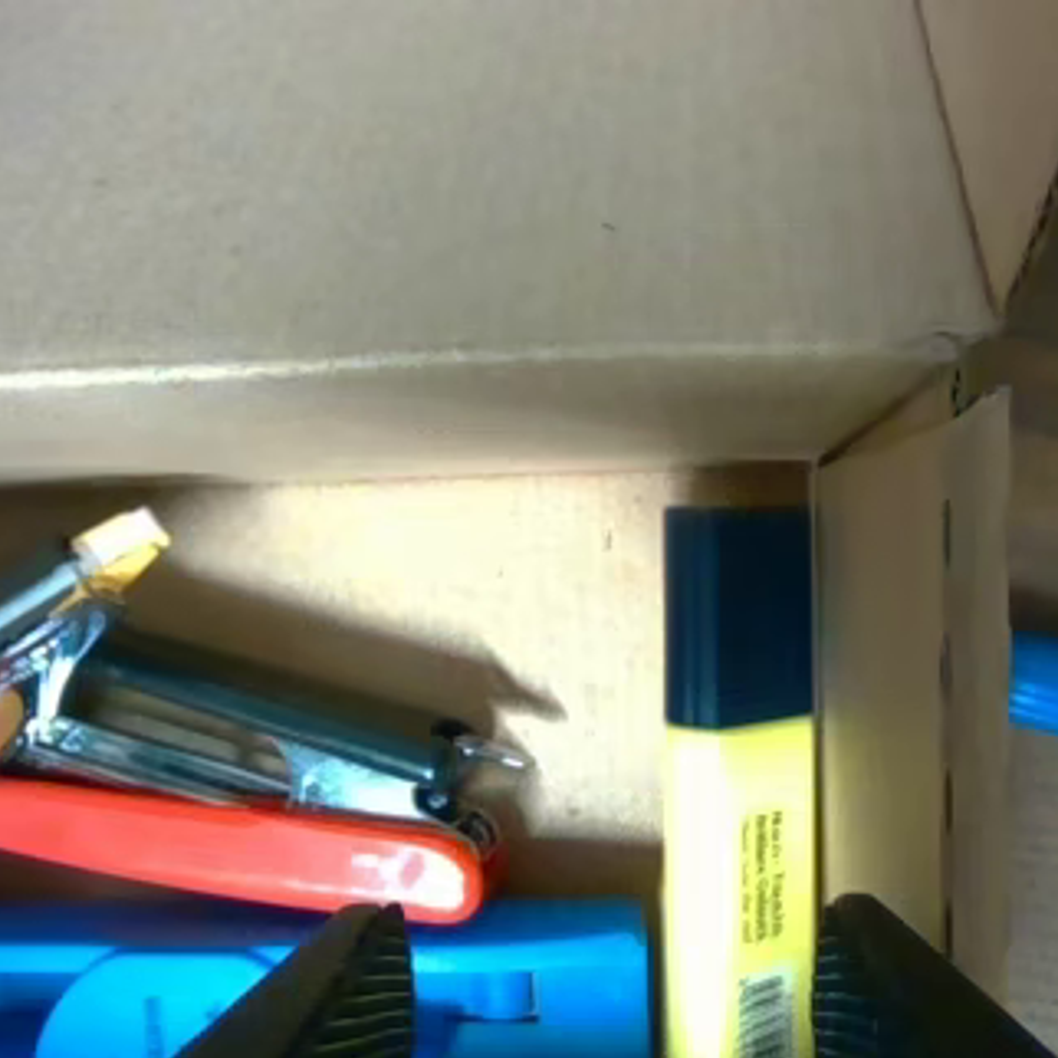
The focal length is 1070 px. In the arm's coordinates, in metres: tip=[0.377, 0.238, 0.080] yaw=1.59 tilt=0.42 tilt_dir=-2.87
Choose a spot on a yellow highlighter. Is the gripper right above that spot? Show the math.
Yellow highlighter: at (740, 888)
Where the gripper would land: (657, 796)
Offset right in the picture ≈ 0.014 m
Offset up in the picture ≈ -0.014 m
Picture right, in the arm's axes = (cos(yaw), sin(yaw)) = (cos(1.59), sin(1.59)) = (-0.019, 1.000)
Picture up, in the arm's axes = (-sin(yaw), cos(yaw)) = (-1.000, -0.019)
Move = offset right × picture right + offset up × picture up = 0.014 × (-0.019, 1.000) + (-0.014) × (-1.000, -0.019) = (0.014, 0.014) m
Target = tip + move = (0.377, 0.238) + (0.014, 0.014) = (0.391, 0.252) m
Length of the move = √(0.014² + 0.014²) = 0.01980 m
Lined up (within 0.02 m)? 0.01980 < 0.02, so yes
